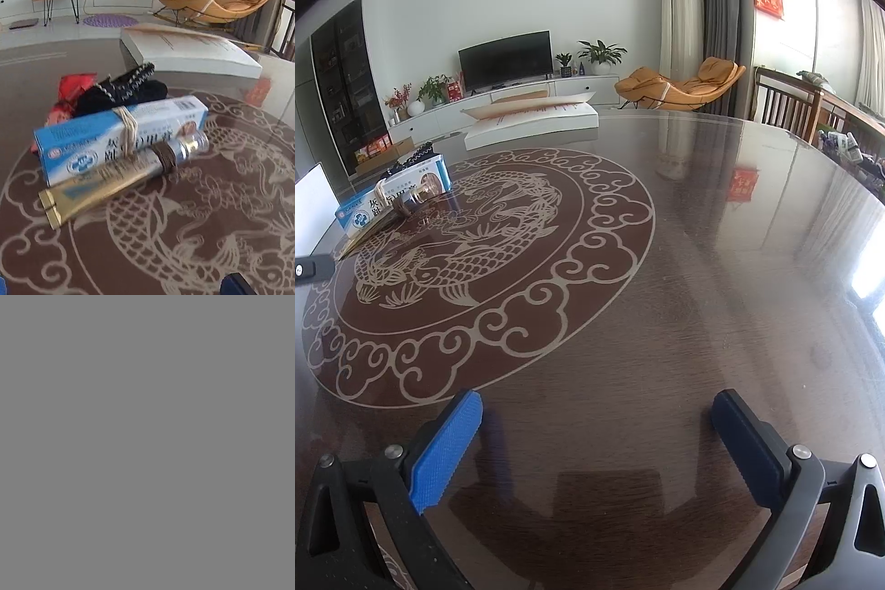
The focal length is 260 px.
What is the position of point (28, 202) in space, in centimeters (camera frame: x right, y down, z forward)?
(-8.7, 3.8, 17.0)

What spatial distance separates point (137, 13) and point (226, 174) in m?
2.690

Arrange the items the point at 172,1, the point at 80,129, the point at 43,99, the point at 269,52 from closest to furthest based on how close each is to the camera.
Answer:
the point at 80,129 → the point at 43,99 → the point at 172,1 → the point at 269,52

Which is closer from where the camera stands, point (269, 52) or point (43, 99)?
point (43, 99)

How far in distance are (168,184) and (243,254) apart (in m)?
0.080

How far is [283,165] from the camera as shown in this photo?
9.61 inches

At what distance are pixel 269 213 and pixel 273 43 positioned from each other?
247.9 centimetres

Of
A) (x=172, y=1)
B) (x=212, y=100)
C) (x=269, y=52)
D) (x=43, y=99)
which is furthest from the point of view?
(x=269, y=52)

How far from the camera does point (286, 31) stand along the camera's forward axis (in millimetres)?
1919

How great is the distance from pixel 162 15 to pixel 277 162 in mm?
2289

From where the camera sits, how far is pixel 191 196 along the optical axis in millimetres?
196

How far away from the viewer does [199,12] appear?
66.45 inches

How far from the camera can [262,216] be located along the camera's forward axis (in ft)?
0.630

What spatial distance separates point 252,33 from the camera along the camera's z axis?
87.73 inches

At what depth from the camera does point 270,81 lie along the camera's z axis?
400mm

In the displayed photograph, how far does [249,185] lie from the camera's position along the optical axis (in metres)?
0.214

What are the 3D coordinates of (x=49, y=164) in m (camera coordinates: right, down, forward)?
(-0.065, 0.010, 0.163)

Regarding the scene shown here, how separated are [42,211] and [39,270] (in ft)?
0.146

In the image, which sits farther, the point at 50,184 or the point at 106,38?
the point at 106,38

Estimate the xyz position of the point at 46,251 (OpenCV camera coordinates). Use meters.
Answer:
(-0.065, 0.066, 0.145)

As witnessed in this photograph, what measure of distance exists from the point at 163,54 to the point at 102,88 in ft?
0.525

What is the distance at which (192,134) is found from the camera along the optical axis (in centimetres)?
21.4

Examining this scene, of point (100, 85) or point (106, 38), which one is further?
point (106, 38)
